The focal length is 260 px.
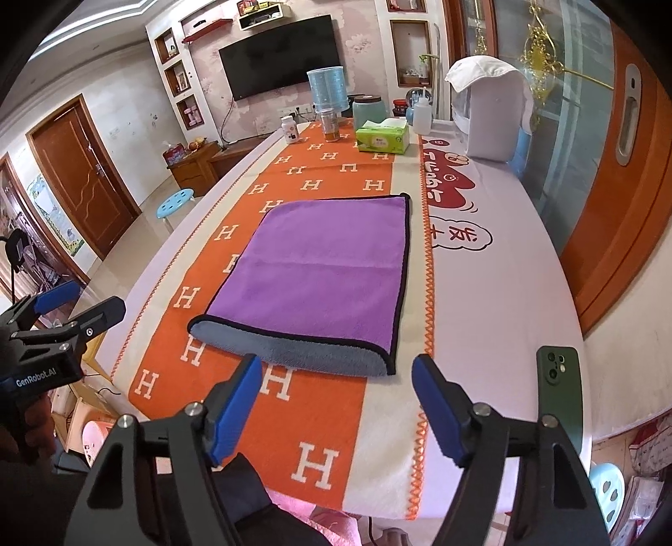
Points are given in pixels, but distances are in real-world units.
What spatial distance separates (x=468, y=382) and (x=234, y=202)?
63.1 cm

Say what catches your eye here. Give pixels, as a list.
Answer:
- green phone (560,391)

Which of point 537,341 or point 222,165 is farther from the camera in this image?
point 222,165

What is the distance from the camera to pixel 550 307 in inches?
11.25

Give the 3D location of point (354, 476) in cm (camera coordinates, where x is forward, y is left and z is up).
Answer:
(21.4, -1.8, -19.4)

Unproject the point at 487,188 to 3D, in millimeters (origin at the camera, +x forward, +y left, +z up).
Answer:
(481, -343, 228)

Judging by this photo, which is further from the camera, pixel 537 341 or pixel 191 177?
pixel 191 177

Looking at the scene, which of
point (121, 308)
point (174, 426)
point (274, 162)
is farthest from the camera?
point (274, 162)

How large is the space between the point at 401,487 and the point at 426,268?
0.295 m

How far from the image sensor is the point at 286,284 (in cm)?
38.3

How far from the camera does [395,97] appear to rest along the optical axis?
1.641 meters

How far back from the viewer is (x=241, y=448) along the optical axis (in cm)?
24.5

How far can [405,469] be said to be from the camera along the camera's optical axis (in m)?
0.210

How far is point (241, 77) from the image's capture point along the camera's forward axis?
1.691 metres

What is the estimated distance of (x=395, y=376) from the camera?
277mm

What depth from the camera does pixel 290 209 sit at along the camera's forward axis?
1.666ft

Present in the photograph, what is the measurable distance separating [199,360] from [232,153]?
2.410m

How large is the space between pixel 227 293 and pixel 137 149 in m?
3.891
